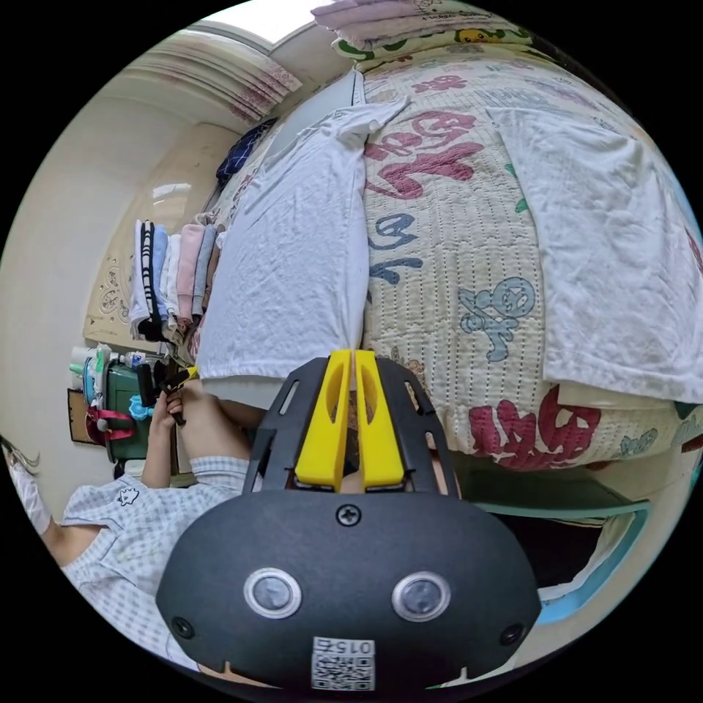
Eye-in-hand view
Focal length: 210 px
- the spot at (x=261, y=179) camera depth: 52.2 centimeters
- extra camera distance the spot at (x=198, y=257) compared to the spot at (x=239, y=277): 18.8 centimeters
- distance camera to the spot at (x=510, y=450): 15.2 centimeters
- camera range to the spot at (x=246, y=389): 35.1 centimeters
